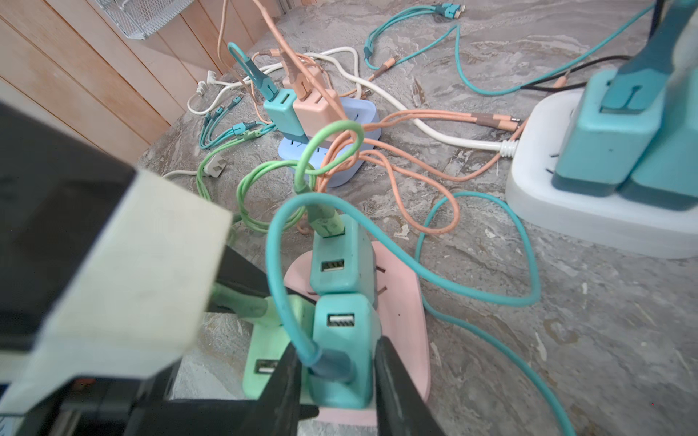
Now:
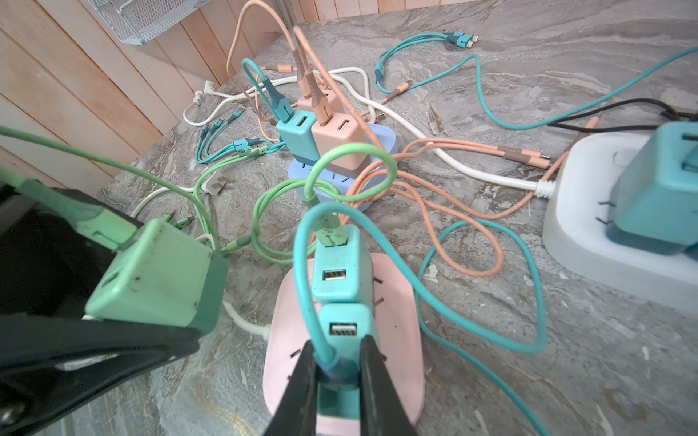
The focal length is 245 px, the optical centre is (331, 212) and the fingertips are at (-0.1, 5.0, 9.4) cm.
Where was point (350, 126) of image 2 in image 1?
[325, 99]
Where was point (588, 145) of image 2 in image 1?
[549, 103]
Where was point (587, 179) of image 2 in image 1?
[543, 135]
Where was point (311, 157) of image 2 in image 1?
[296, 132]
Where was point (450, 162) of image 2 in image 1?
[427, 131]
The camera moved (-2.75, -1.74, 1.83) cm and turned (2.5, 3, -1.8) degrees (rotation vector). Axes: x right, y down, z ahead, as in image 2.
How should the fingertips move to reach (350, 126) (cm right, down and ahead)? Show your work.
Same point in image 1: (325, 99)
Lens distortion: small
With the camera's turn undone = (325, 99) rotated by (-2.5, -3, 1.8) degrees = (316, 111)
Parallax in x = 316 - 350 = -34 px
Pixels from centre = 316 - 331 = -15 px
Depth = (focal length * move right - pixels from centre * move ahead) / parallax = (245 * (-2.75) - (-15) * 1.83) / (-34) = (-673.75 - (-27.45)) / (-34) = -646.3 / (-34) = 19.0 cm
Right of the camera ~ 1.4 cm
Down from the camera ~ -6.2 cm
Offset = (right, down, depth) - fingertips = (1.4, -6.2, 19.0) - (-0.1, 5.0, 9.4) = (1.5, -11.2, 9.6) cm
Would closing now pinch that exact spot? no
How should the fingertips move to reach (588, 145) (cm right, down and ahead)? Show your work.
Same point in image 1: (549, 103)
Lens distortion: small
With the camera's turn undone = (549, 103) rotated by (-2.5, -3, 1.8) degrees = (527, 126)
Parallax in x = 527 - 588 = -61 px
Pixels from centre = 527 - 331 = 196 px
Depth = (focal length * move right - pixels from centre * move ahead) / parallax = (245 * (-2.75) - 196 * 1.83) / (-61) = (-673.75 - 358.68) / (-61) = -1032.43 / (-61) = 16.9 cm
Right of the camera ~ 17.8 cm
Down from the camera ~ -4.3 cm
Offset = (right, down, depth) - fingertips = (17.8, -4.3, 16.9) - (-0.1, 5.0, 9.4) = (17.9, -9.3, 7.5) cm
Would closing now pinch that exact spot? no
